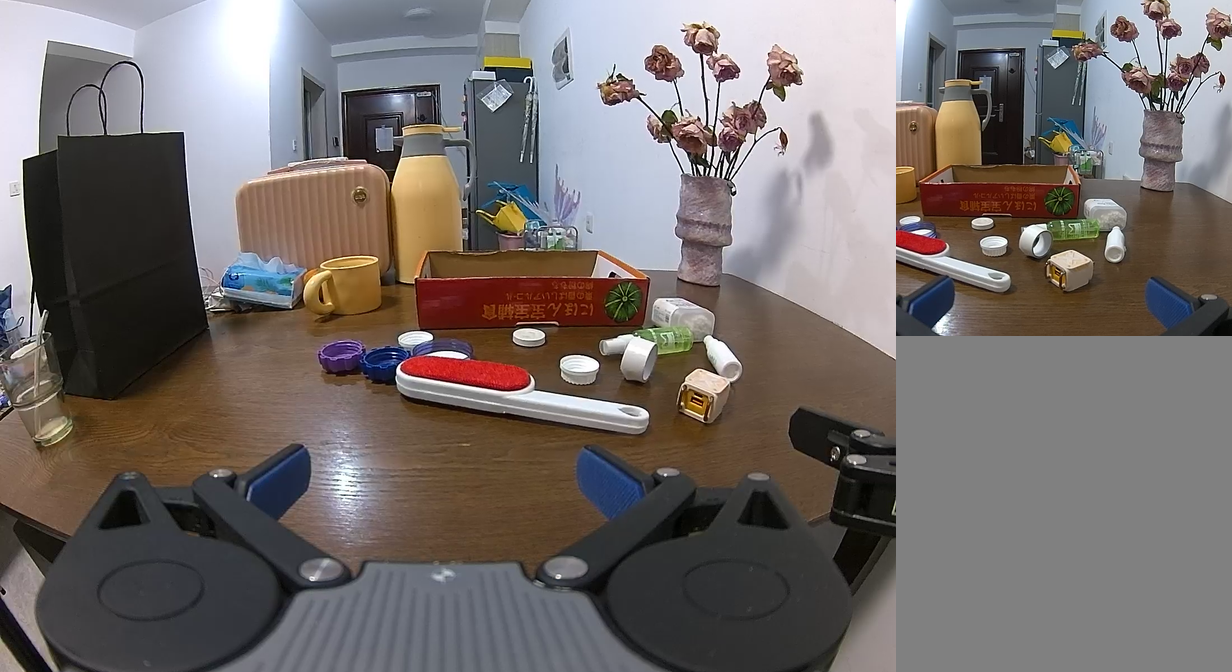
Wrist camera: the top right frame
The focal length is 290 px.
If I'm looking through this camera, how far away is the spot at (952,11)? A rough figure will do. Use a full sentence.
Relative to the camera, the spot at (952,11) sits at a depth of 415 cm.
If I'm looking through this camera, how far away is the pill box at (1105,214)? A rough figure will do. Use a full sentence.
Relative to the camera, the pill box at (1105,214) sits at a depth of 53 cm.
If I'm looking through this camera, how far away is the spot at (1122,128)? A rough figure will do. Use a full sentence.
Relative to the camera, the spot at (1122,128) sits at a depth of 200 cm.
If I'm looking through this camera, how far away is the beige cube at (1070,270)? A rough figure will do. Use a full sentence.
Relative to the camera, the beige cube at (1070,270) sits at a depth of 33 cm.
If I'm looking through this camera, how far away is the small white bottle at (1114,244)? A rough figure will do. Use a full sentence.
Relative to the camera, the small white bottle at (1114,244) sits at a depth of 41 cm.
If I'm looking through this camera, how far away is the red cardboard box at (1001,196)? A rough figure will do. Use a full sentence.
Relative to the camera, the red cardboard box at (1001,196) sits at a depth of 57 cm.
